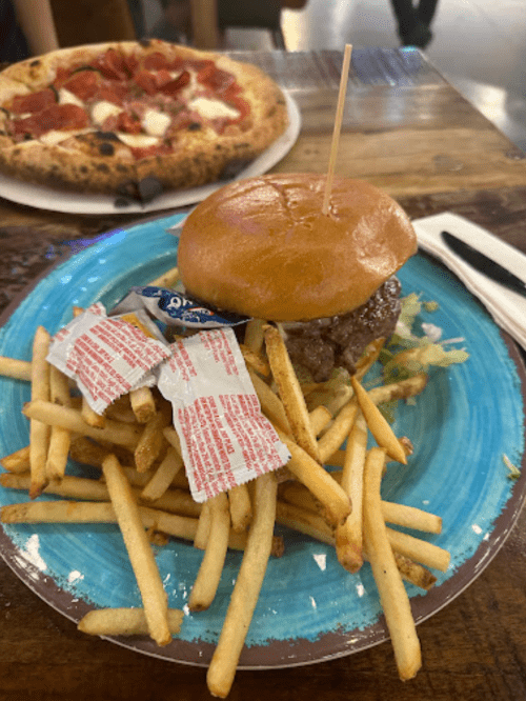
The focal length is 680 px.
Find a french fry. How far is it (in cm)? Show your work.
Location: (387, 573)
Opposite edges: (370, 451), (410, 678)
Span in pixels = √((410 - 370)² + (678 - 451)²) = 230 px
True span ≈ 8.2 cm
Distance = focal length · true span / span in pixels = 680 · 8.2 / 230 = 24.2 cm
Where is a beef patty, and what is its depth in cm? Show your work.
Location: (343, 333)
Opposite edges: (294, 362), (399, 301)
Span in pixels = √((399 - 294)² + (362 - 301)²) = 121 px
True span ≈ 6.1 cm
Distance = focal length · true span / span in pixels = 680 · 6.1 / 121 = 34.3 cm
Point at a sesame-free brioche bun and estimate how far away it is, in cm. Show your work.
Location: (291, 246)
Opposite edges: (178, 255), (416, 238)
Span in pixels = √((416 - 178)² + (255 - 238)²) = 239 px
True span ≈ 11.4 cm
Distance = focal length · true span / span in pixels = 680 · 11.4 / 239 = 32.4 cm
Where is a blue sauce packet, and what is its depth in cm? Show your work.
Location: (176, 308)
Opposite edges: (124, 298), (245, 322)
Span in pixels = √((245 - 124)² + (322 - 298)²) = 123 px
True span ≈ 5.8 cm
Distance = focal length · true span / span in pixels = 680 · 5.8 / 123 = 32.1 cm
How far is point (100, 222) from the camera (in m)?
0.47
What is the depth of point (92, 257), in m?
0.40
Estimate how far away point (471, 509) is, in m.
0.28
